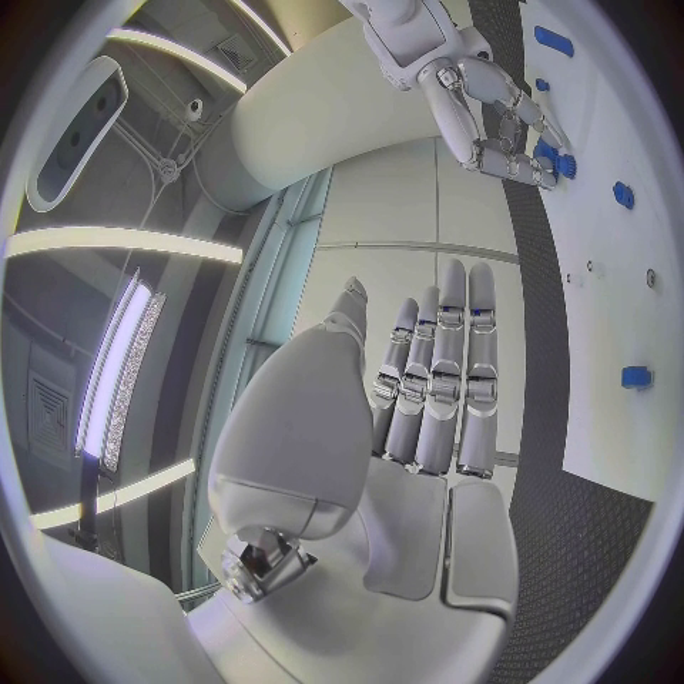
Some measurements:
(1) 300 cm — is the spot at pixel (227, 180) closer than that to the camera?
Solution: Yes
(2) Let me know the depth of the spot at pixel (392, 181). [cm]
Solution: 120.3 cm
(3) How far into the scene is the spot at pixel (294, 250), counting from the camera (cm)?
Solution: 207.2 cm
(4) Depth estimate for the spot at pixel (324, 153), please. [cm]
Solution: 114.9 cm
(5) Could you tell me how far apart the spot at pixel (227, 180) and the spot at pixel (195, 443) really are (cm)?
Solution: 199.7 cm
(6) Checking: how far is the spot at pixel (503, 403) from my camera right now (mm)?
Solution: 745 mm
